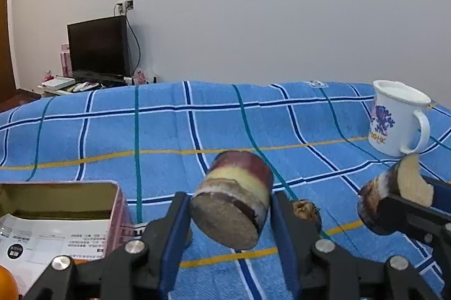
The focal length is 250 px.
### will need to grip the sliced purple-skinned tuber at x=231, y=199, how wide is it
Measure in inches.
1.3 inches

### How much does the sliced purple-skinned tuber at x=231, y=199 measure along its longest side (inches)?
1.8 inches

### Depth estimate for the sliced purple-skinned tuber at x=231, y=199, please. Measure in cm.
10.3 centimeters

